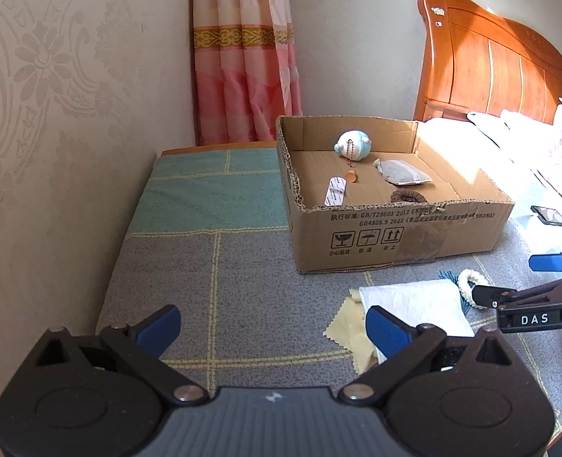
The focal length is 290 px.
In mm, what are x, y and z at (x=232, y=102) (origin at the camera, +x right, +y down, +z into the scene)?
(-139, -365, 771)

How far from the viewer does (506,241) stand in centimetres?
30.5

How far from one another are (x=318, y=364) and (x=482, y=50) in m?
1.46

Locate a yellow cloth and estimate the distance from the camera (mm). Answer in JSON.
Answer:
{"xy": [348, 336], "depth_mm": 218}

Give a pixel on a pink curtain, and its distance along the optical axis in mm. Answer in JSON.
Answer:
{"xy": [244, 65], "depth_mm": 725}

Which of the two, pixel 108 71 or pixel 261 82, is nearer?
pixel 108 71

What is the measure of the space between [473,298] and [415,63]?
1.27 metres

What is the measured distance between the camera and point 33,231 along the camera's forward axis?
0.529 ft

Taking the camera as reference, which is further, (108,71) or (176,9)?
(176,9)

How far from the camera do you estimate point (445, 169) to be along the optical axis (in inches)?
14.85

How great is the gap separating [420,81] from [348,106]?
0.36 m

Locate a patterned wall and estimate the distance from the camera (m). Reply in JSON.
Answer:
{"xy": [45, 134], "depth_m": 0.170}

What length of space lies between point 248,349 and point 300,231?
103 millimetres

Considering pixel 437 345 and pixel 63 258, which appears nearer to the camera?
pixel 437 345

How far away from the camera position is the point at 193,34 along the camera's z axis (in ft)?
2.26

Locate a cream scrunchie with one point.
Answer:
(471,282)

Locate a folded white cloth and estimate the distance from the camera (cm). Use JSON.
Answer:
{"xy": [412, 301], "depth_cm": 21.8}

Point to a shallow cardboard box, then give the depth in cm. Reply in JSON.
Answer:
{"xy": [401, 231], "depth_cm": 24.5}

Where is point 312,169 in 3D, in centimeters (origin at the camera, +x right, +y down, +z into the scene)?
(4.4, -8.1, 39.4)

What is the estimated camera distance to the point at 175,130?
0.59 metres

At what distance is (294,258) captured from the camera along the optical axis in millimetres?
269

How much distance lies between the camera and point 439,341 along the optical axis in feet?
0.23

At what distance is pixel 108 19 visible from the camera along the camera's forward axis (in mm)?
234
